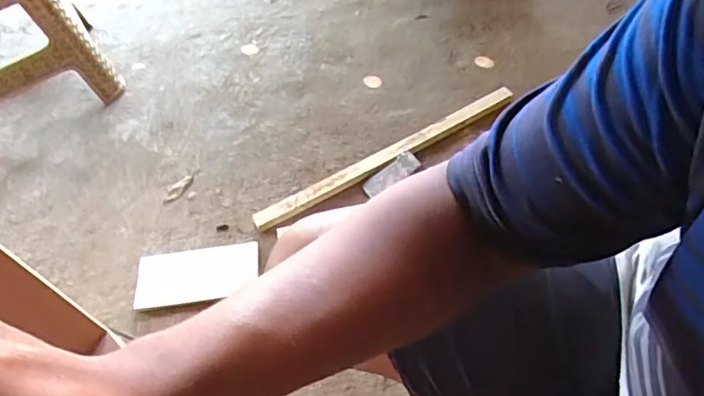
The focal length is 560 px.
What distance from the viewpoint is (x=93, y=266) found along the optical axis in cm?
98.6

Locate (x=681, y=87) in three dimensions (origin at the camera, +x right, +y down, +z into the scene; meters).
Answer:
(0.154, -0.052, 0.259)

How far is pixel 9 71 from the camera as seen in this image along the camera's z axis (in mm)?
1066

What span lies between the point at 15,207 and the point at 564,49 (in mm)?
1133

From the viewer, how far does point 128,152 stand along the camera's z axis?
3.609 ft

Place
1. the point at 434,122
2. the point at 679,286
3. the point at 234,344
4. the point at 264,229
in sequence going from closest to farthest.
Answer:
1. the point at 234,344
2. the point at 679,286
3. the point at 264,229
4. the point at 434,122

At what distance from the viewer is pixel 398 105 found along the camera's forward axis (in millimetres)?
1142

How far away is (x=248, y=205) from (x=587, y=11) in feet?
2.726

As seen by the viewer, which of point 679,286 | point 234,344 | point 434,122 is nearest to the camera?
point 234,344

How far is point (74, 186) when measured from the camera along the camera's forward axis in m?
1.072

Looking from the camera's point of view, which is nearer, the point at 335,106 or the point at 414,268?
the point at 414,268

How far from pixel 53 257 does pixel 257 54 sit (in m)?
0.600

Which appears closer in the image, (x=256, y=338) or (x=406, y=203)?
(x=256, y=338)

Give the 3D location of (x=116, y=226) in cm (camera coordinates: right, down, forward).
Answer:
(-43.2, 5.3, 101.6)

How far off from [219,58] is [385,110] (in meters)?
0.425

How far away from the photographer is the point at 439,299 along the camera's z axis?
0.357 meters

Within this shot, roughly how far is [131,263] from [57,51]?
0.451 metres

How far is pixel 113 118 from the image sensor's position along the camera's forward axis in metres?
1.168

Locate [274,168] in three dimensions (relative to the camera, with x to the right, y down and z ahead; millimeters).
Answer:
(-150, -57, 1072)

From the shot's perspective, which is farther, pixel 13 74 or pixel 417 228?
pixel 13 74

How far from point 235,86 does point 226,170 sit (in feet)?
0.800

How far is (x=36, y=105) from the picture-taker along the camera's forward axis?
124.6 cm

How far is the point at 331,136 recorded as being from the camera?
1.111 m
